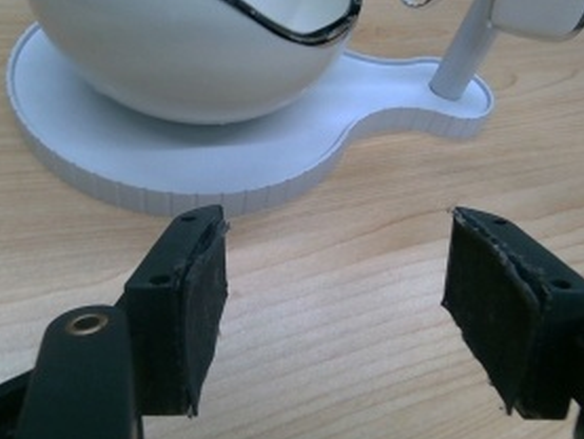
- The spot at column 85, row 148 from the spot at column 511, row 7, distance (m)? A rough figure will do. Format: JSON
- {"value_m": 0.19}
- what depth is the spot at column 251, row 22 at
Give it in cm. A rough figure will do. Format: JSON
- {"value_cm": 15}
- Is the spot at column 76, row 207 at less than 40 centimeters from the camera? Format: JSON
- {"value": true}
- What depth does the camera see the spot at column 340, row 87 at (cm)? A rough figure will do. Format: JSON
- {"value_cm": 25}
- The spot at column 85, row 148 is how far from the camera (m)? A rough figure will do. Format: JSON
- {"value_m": 0.19}
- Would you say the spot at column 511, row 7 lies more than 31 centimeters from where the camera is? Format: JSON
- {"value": false}
